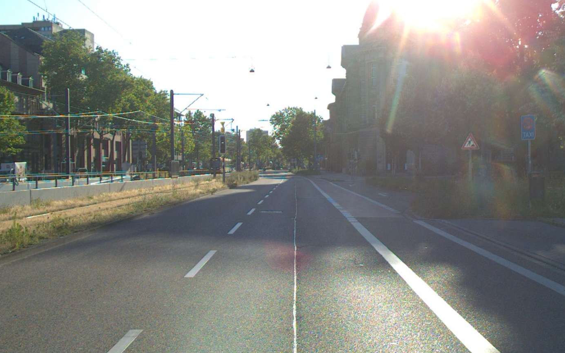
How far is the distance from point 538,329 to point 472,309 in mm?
972

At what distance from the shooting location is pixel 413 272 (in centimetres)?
956

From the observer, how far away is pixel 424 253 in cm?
1157

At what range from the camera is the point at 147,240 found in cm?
1394

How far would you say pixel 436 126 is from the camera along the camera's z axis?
150ft

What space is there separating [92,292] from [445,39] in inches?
1773

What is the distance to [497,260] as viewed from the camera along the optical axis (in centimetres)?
1073

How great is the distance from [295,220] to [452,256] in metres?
7.96

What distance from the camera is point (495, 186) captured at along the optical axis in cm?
2287

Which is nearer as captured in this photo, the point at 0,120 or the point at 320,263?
the point at 320,263

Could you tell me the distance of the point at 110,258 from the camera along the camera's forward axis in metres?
11.3

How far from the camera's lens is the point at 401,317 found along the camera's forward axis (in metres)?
6.70

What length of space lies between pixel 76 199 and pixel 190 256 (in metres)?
16.5

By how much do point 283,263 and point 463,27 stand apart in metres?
44.8

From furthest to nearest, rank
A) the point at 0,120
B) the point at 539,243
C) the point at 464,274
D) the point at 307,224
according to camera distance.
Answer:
the point at 0,120 > the point at 307,224 > the point at 539,243 > the point at 464,274

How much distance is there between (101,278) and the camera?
9124 millimetres

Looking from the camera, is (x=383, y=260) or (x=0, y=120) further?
(x=0, y=120)

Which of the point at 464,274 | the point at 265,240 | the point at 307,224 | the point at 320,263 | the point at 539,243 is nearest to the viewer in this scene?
the point at 464,274

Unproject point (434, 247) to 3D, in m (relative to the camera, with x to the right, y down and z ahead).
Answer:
(2.91, 1.29, 12.59)

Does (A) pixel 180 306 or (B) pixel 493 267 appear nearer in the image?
(A) pixel 180 306

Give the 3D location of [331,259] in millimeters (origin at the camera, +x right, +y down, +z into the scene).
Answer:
(828, 1317, 11037)

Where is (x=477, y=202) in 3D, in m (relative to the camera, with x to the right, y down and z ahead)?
(6.19, 0.79, 20.64)

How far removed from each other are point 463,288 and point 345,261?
107 inches
